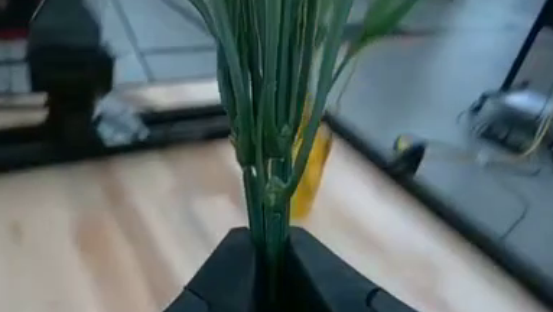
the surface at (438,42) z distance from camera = 15 feet.
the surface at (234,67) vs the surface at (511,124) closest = The surface at (234,67).
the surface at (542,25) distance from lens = 10 feet.
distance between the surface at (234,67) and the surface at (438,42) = 15 feet.
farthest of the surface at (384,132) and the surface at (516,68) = The surface at (516,68).
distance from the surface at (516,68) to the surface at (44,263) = 12 feet.
